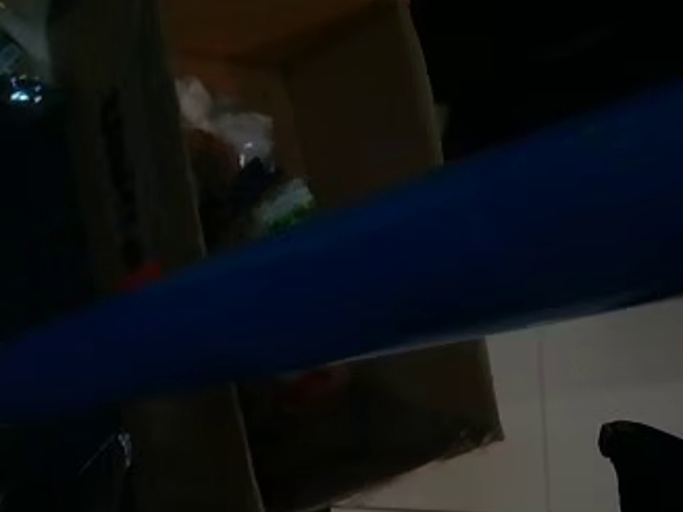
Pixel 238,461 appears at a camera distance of 0.497 m.
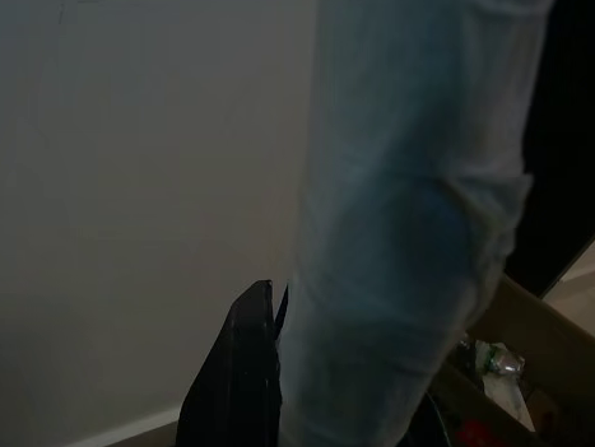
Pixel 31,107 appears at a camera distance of 0.319 m.
